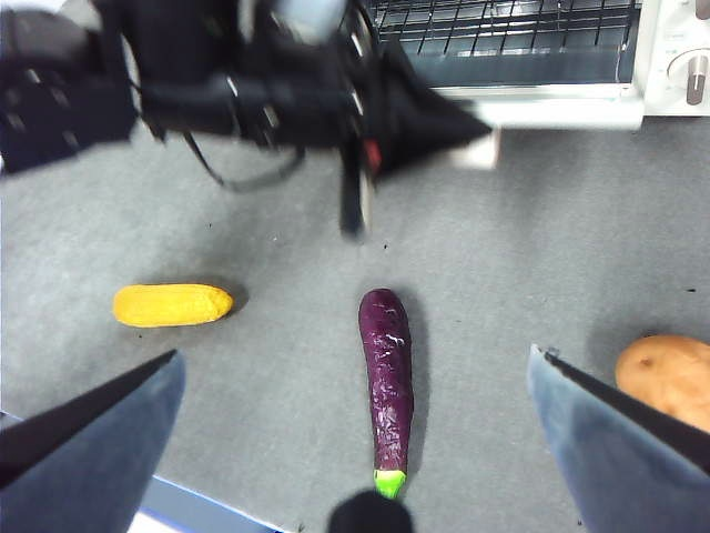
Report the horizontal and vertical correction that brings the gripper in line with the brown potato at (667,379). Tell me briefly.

Move the gripper 18.4 cm right and 10.2 cm down.

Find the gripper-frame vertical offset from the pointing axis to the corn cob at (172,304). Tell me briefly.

The gripper should go 13.7 cm down.

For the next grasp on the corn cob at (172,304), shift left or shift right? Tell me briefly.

left

